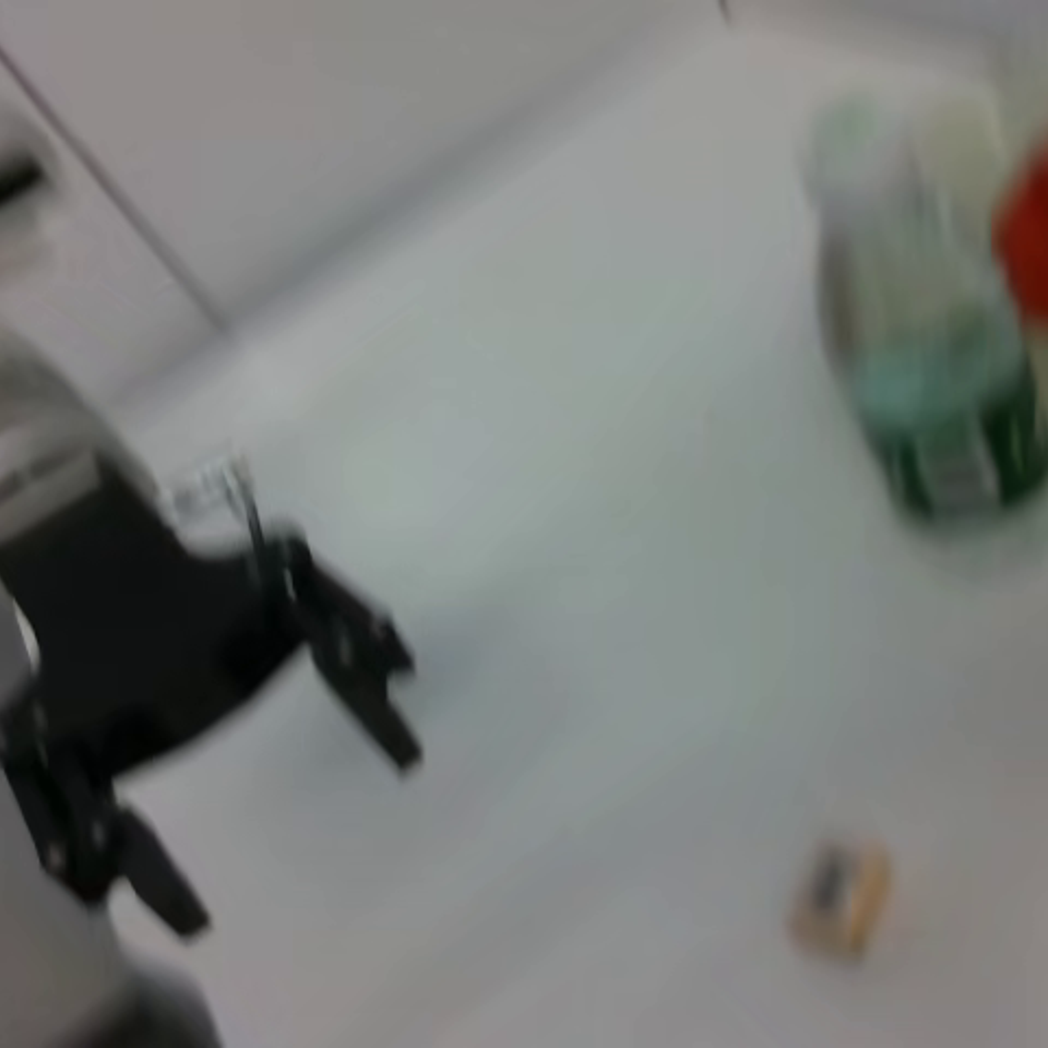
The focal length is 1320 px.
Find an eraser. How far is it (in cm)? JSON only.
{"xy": [839, 900], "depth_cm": 41.0}
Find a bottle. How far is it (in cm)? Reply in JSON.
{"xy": [933, 372], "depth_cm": 41.0}
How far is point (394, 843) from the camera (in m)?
0.518
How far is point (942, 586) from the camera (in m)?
0.491
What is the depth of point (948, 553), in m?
0.488
